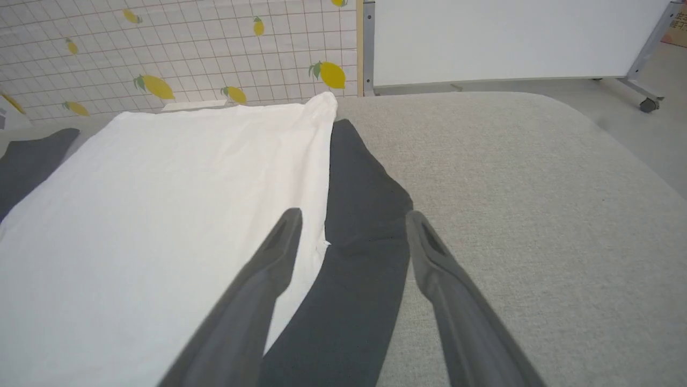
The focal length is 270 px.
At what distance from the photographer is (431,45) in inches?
38.49

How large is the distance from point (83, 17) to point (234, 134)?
2.758ft

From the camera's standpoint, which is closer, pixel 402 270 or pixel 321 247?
pixel 402 270

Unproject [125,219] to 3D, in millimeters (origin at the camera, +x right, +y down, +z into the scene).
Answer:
(-210, 26, 252)

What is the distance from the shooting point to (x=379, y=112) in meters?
0.38

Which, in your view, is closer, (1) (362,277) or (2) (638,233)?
(1) (362,277)

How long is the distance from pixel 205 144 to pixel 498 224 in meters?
0.34

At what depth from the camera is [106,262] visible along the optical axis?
0.22 metres

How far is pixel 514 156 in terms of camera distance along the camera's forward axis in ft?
0.98

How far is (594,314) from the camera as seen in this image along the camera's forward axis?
0.18m

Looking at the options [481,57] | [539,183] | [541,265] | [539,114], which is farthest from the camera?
[481,57]

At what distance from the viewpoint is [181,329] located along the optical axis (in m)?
0.19

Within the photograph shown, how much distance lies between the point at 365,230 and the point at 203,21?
0.87 metres

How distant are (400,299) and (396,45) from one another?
1.01 meters

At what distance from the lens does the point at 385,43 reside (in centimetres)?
96.8

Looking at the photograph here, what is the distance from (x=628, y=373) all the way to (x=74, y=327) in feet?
1.25

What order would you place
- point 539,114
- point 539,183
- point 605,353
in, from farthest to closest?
point 539,114 → point 539,183 → point 605,353

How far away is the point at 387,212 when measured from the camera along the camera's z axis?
22.7 centimetres

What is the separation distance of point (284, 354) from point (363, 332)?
5.2 centimetres

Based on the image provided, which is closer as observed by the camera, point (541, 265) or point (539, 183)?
point (541, 265)

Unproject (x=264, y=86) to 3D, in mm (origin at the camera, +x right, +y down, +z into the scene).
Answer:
(-265, -361, 899)

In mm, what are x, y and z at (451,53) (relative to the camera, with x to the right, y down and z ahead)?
(410, -527, 997)

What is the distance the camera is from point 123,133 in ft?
1.23
